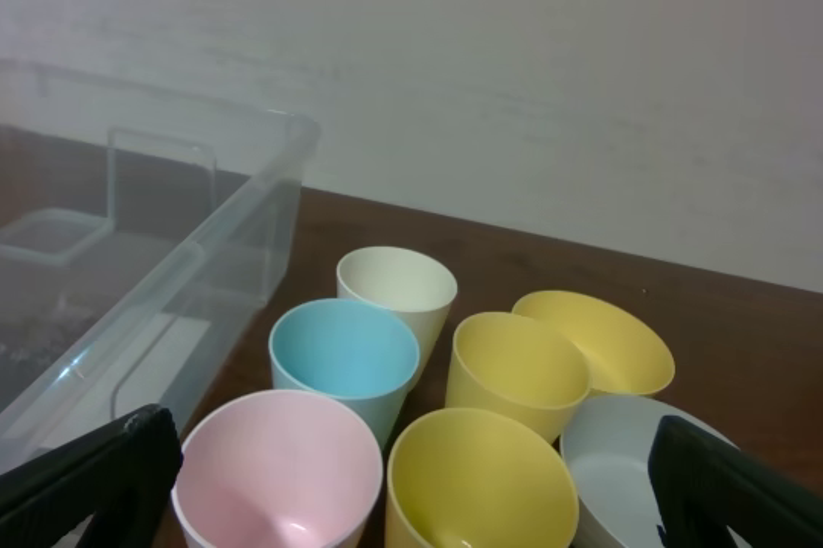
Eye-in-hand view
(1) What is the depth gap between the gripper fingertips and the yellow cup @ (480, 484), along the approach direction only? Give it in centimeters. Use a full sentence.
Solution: Along the gripper's pointing direction, the yellow cup @ (480, 484) lies ahead of the fingertips by 10.4 cm.
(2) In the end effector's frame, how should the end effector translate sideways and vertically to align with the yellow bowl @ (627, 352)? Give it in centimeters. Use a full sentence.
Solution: The sideways and vertical offset from the gripper's axis to the yellow bowl @ (627, 352) is 17.4 cm right and 15.1 cm down.
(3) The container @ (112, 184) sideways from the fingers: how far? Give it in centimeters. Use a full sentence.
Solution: The lateral move that lines the hand up with the container @ (112, 184) is 26.4 cm left.
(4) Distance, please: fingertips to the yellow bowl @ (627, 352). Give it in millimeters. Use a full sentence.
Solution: The yellow bowl @ (627, 352) lies roughly 349 mm from the fingertips.
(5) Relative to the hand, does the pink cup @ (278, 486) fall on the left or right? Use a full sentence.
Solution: Horizontally, the pink cup @ (278, 486) is offset from the gripper to the left.
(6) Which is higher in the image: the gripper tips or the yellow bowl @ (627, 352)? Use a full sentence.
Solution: In the image, the yellow bowl @ (627, 352) appears higher than the gripper tips.
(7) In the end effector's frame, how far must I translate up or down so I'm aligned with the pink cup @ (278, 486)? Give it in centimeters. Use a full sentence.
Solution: The up/down offset of the pink cup @ (278, 486) from the tool axis, in the gripper's own frame, is 12.2 cm down.
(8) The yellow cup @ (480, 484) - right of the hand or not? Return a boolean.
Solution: True
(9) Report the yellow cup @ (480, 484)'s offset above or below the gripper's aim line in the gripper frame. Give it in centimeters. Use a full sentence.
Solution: The up/down move of the end effector in its own frame that lines it up with the yellow cup @ (480, 484) is 12.3 cm down.
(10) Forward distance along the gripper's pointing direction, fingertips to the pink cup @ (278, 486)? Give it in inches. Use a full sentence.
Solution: The axial distance from the jaws to the pink cup @ (278, 486) is 4.0 in.
